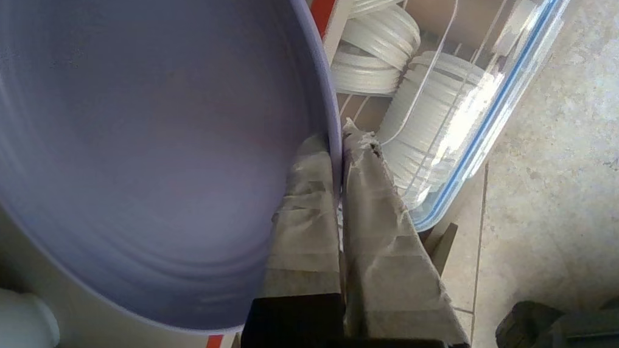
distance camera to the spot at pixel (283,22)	14 centimeters
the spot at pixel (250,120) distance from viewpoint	17 centimeters
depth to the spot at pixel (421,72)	35 centimeters
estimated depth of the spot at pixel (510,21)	29 centimeters
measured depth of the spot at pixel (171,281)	19 centimeters
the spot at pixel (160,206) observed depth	20 centimeters
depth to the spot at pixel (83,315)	32 centimeters
